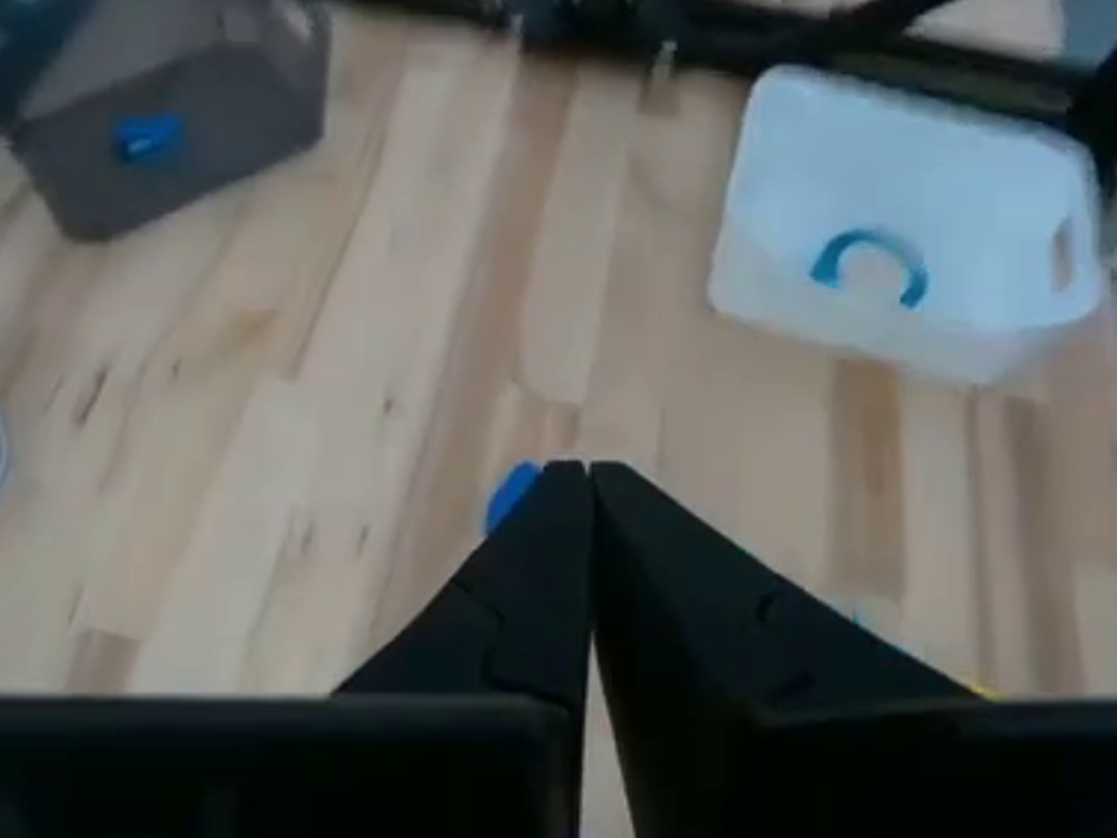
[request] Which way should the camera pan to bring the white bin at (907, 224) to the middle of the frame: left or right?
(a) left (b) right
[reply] (b)
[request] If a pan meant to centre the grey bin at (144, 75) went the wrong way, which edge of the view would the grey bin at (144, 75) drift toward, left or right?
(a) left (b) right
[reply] (a)
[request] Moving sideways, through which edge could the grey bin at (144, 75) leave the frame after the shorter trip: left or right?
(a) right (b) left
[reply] (b)
